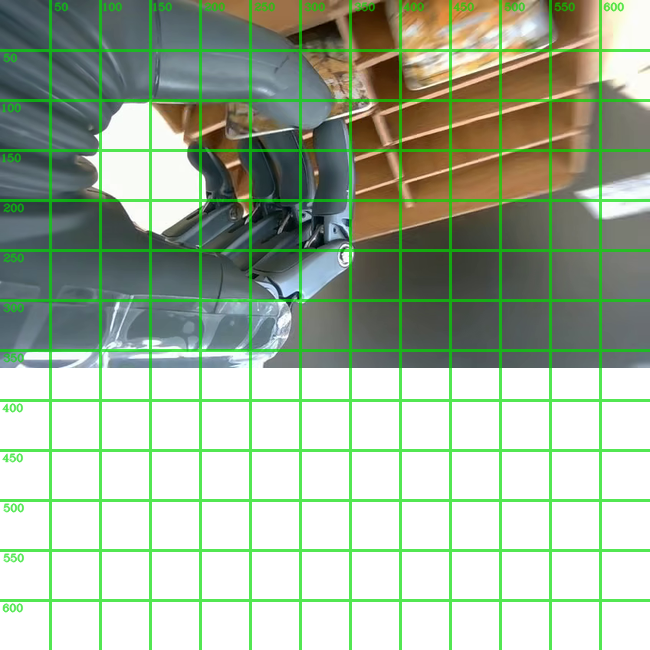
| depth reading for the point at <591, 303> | 205 mm |
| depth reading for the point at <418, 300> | 246 mm |
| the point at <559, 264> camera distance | 227 mm |
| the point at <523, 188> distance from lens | 197 mm |
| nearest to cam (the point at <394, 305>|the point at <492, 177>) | the point at <492, 177> |
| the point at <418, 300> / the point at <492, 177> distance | 105 mm |
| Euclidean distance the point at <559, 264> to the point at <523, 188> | 75 mm |
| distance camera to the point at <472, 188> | 206 mm |
